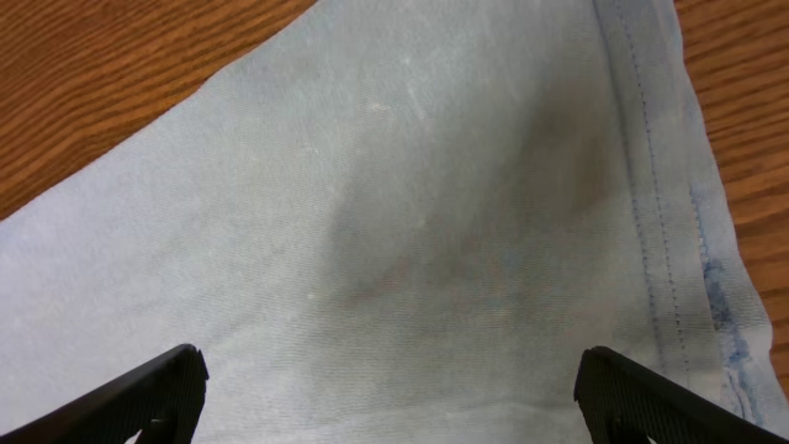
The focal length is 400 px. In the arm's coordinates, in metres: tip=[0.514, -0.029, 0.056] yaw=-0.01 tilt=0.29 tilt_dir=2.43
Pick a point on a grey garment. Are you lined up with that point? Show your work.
Grey garment: pixel (414, 213)
Where the gripper would land: (426, 276)
Error right in the picture ≈ -0.005 m
Error up in the picture ≈ 0.024 m
Picture right, in the arm's axes = (cos(yaw), sin(yaw)) = (cos(-0.01), sin(-0.01)) = (1.000, -0.010)
Picture up, in the arm's axes = (-sin(yaw), cos(yaw)) = (0.010, 1.000)
Move = error right · picture right + error up · picture up = -0.005 · (1.000, -0.010) + 0.024 · (0.010, 1.000) = (-0.005, 0.024) m
New position = tip + move = (0.514, -0.029) + (-0.005, 0.024) = (0.509, -0.005) m
Distance to move = √((-0.005)² + 0.024²) = 0.025 m
Lined up (within 0.02 m)? 0.025 ≥ 0.02, so no
